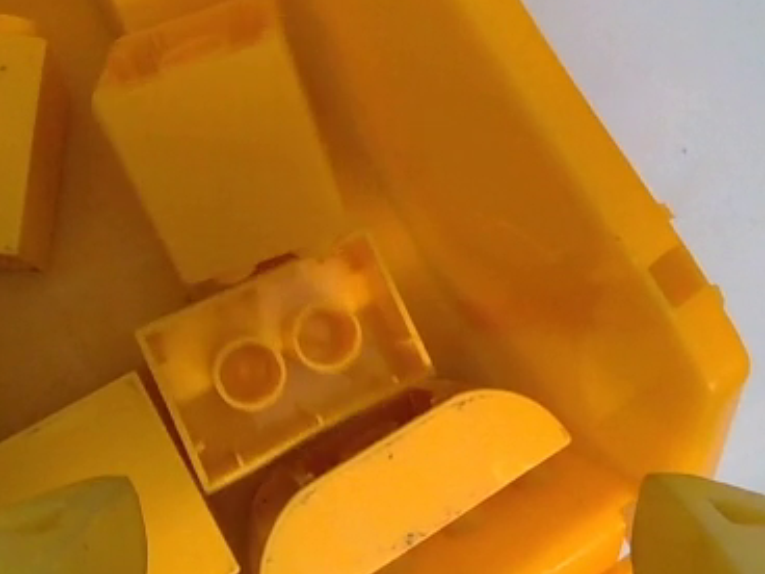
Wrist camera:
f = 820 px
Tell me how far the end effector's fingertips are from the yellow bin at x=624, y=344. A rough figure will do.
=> 2 inches
